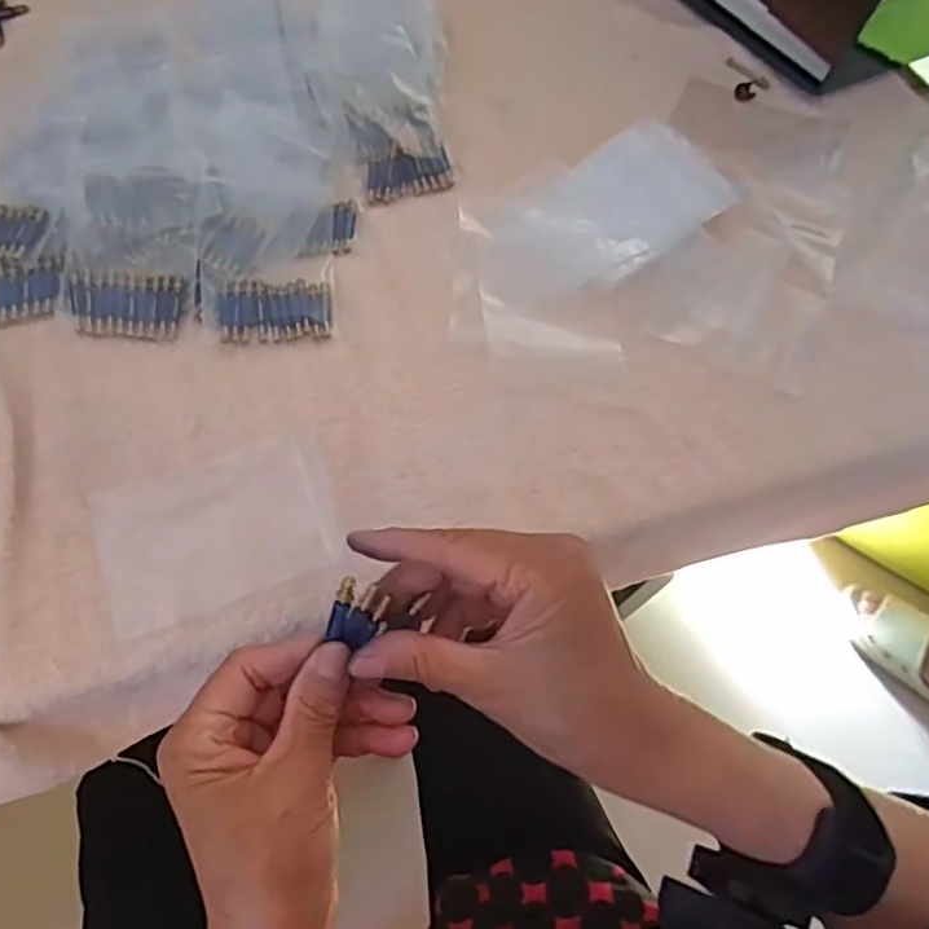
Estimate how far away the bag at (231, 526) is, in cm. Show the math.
Opposite edges: (101, 570), (333, 499)
Actual size ≈ 12.1 cm
Apparent size = √((333 − 101)² + (570 − 499)²) = 243 px
Focal length ≈ 760 px
Depth = focal length × actual size / apparent size = 760 × 12.1 / 243 = 37.8 cm
